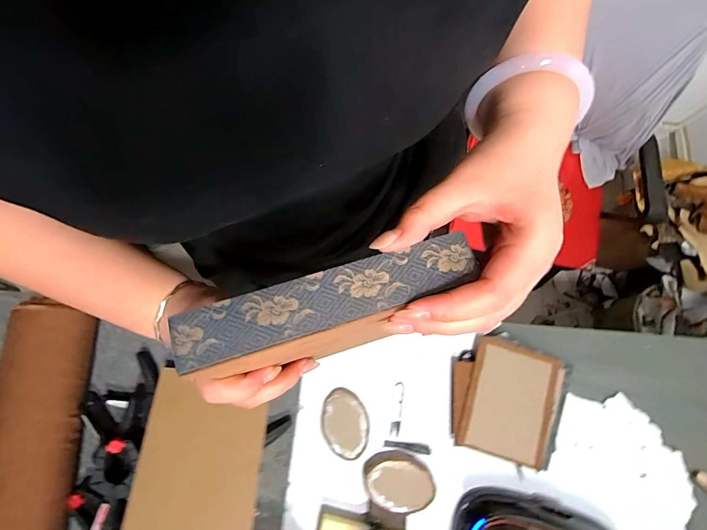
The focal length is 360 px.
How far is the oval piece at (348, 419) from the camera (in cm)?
69.7
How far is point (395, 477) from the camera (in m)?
0.649
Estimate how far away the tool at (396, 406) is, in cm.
69.7
